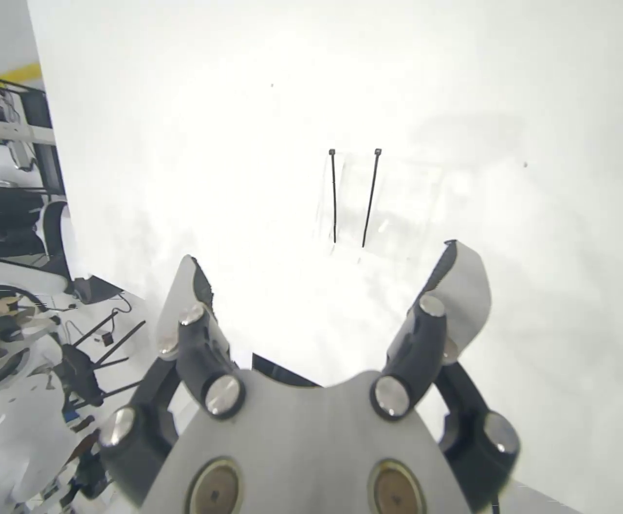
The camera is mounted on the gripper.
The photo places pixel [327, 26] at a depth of 19.8 cm.
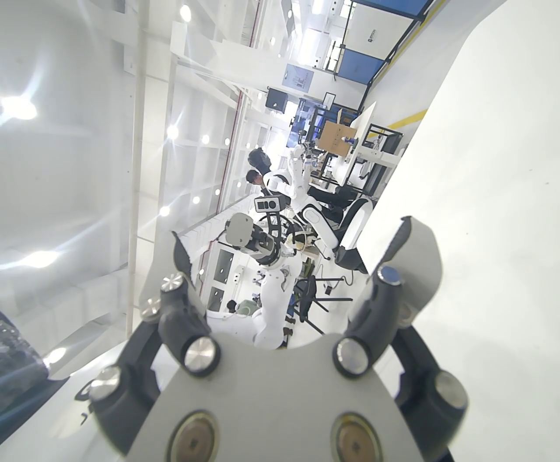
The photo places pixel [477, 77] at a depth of 36.3 cm.
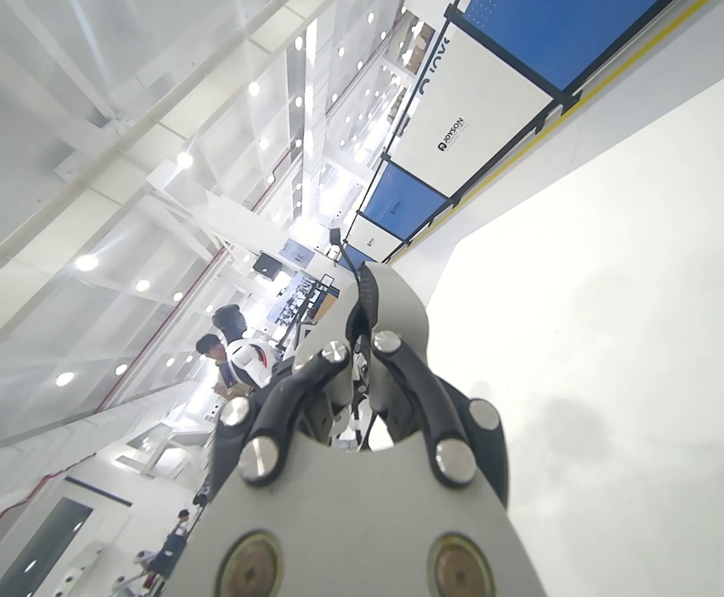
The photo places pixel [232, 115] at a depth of 587.2 cm.
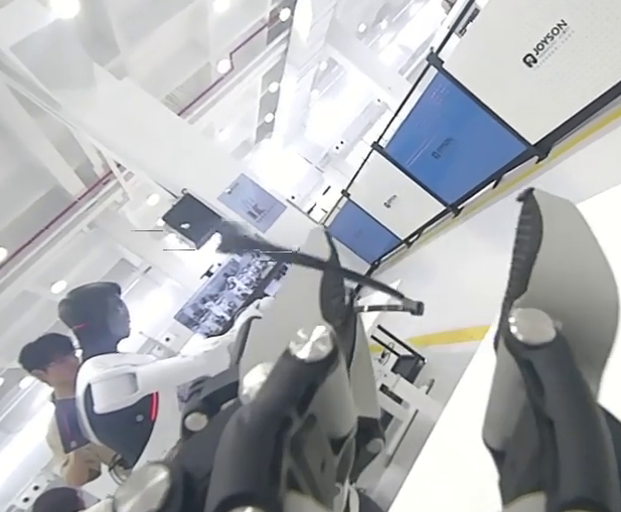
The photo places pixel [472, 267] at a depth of 265.8 cm.
